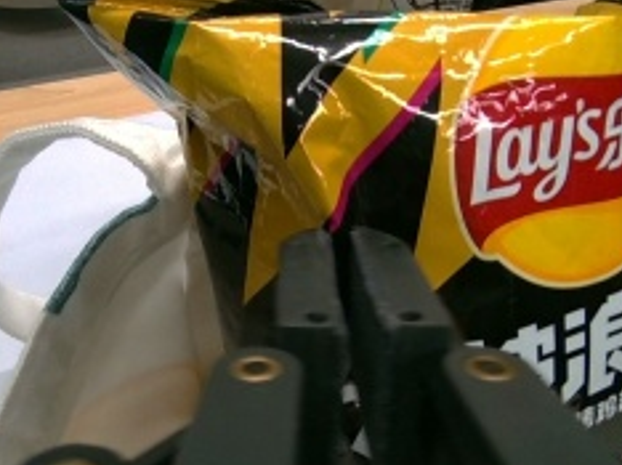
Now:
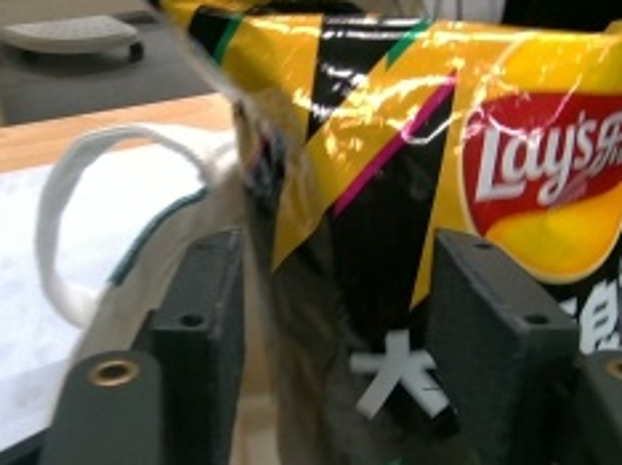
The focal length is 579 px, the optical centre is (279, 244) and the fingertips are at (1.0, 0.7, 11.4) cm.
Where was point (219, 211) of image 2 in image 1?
[172, 220]
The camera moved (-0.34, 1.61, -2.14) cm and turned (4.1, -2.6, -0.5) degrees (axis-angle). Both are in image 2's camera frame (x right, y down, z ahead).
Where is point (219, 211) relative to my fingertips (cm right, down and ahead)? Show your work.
Same point in image 1: (172, 220)
Lens distortion: small
With the camera's turn undone = (172, 220) rotated by (-4.1, 2.6, 0.5) degrees = (199, 261)
Disparity in y = 261 - 211 = 50 px
Pixels from centre = 261 - 244 = 17 px
Depth = (focal length * move down - pixels from centre * move ahead) / disparity = (579 * 1.61 - 17 * (-2.14)) / 50 = (932.19 - (-36.38)) / 50 = 968.57 / 50 = 19.4 cm
Right of the camera = (x - centre x) * depth / focal length = (219 - 279) * 19.4 / 579 = -2.0 cm
Down from the camera = (y - centre y) * depth / focal length = (211 - 244) * 19.4 / 579 = -1.1 cm
From the fingertips = (right, down, depth) - fingertips = (-2.0, -1.1, 19.4) - (1.0, 0.7, 11.4) = (-3.0, -1.8, 8.0) cm
Between the fingers? no
